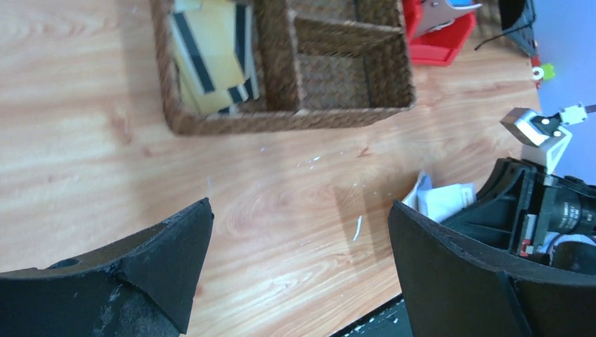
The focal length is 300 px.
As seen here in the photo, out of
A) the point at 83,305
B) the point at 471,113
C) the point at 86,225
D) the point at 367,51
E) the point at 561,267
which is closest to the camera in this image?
the point at 83,305

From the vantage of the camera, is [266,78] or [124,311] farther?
[266,78]

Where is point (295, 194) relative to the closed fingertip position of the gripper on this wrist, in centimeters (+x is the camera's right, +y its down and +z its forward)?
(-0.8, 0.9, 20.8)

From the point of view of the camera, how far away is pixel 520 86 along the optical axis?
618 mm

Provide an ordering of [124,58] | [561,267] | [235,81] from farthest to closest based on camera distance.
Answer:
[561,267], [235,81], [124,58]

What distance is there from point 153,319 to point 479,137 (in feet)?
1.91

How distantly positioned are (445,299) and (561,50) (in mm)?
804

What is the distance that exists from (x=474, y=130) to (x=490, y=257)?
52.1 centimetres

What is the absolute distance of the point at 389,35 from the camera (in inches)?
14.15

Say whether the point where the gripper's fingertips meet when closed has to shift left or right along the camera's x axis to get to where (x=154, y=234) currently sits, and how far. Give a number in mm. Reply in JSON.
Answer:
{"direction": "left", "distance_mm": 46}

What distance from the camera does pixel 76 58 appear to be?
267mm

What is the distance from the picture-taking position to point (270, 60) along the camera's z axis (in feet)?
1.06

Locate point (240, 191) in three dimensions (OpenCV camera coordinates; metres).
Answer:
(-0.068, 0.021, 0.327)

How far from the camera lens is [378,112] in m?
0.33

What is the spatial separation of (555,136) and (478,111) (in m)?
0.24

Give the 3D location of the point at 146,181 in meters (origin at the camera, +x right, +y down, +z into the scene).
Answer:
(-0.148, 0.009, 0.285)

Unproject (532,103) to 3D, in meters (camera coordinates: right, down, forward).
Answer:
(0.484, -0.144, 0.635)

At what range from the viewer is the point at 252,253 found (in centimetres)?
32.8

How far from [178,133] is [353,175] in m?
0.22

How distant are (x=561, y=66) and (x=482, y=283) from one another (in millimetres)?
809

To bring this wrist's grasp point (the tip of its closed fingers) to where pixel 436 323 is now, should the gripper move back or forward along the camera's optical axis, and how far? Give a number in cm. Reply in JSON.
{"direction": "back", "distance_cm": 5.3}

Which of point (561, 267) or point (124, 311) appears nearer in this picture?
point (124, 311)

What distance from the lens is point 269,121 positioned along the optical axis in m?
0.28

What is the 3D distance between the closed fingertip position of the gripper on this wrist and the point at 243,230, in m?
0.19

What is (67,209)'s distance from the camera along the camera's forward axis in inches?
10.05

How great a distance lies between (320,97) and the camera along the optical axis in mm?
384

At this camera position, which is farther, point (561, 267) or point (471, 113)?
point (471, 113)
